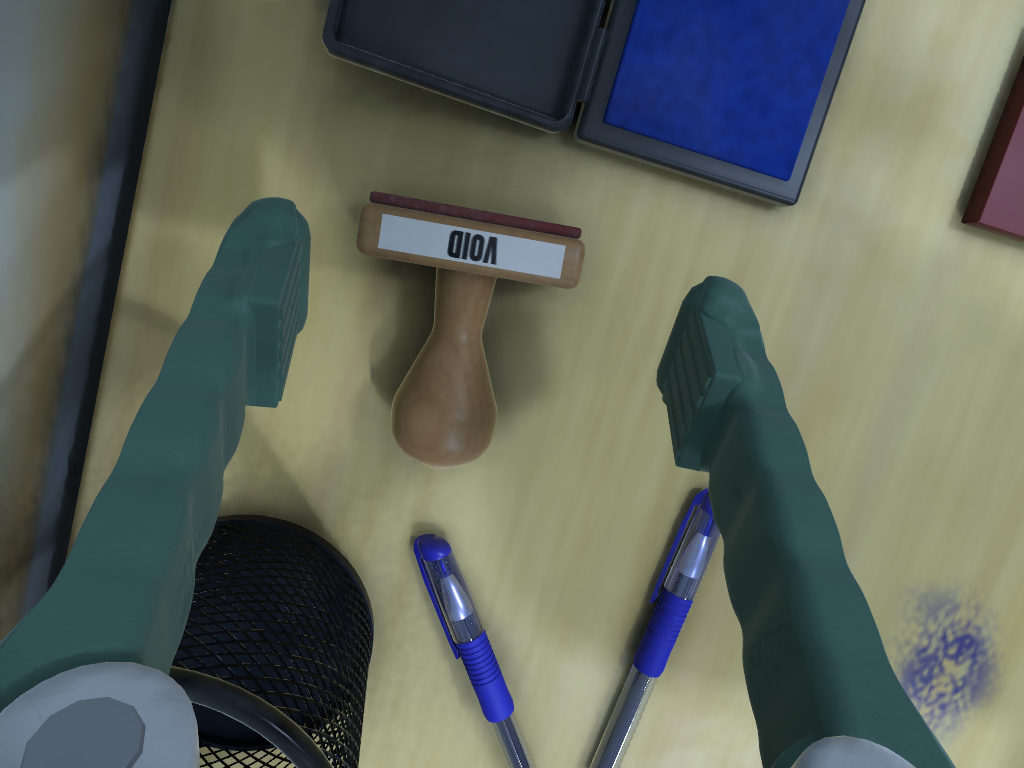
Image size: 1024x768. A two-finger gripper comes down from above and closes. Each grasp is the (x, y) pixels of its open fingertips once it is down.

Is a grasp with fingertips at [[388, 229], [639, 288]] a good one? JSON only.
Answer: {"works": false, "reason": "finger_hits_object"}

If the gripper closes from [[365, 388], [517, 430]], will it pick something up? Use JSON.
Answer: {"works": true}

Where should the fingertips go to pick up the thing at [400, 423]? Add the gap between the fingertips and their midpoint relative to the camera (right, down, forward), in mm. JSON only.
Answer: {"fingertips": [[359, 345], [599, 315]], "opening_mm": 74, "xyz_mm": [-10, -16, 223]}

